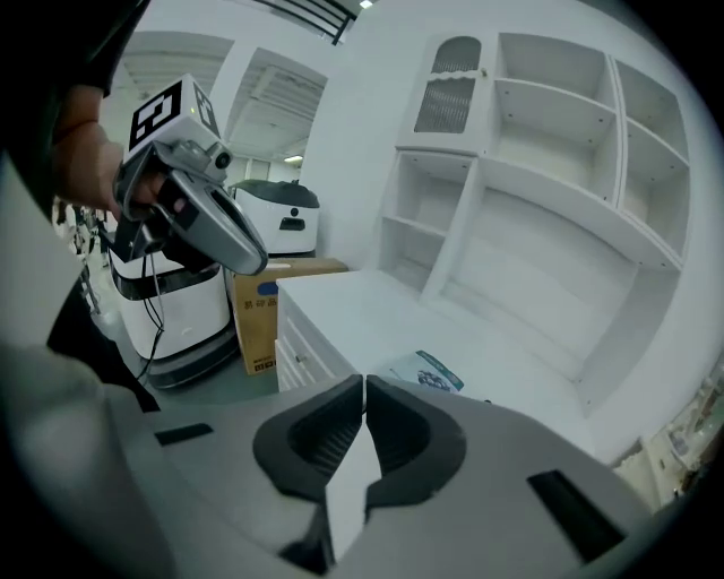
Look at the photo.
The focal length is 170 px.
Input: Say the depth of the packet at (436,372). No need to be exact.
Output: 30 centimetres
Input: Say the depth of point (352,140). No need to be exact.
Output: 96 centimetres
Input: Say the depth of point (330,243). No need to be exact.
Output: 125 centimetres
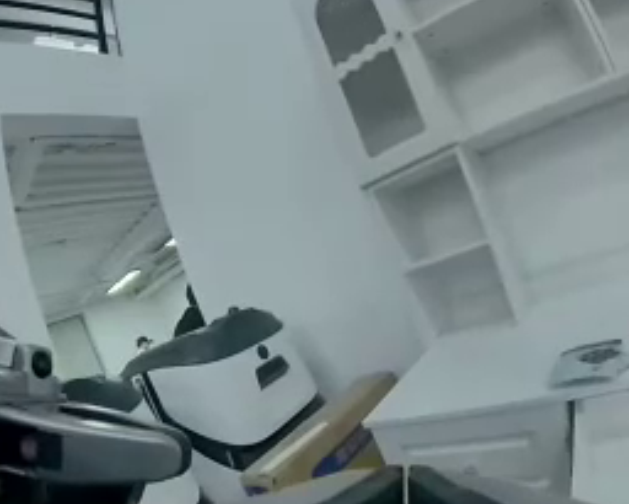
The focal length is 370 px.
Input: Say the depth of the case at (590,362). No need to be exact.
Output: 49 centimetres
Input: Say the depth of point (163,70). No need to be exact.
Output: 199 centimetres
Input: Say the depth of point (556,252). No need to be exact.
Output: 95 centimetres
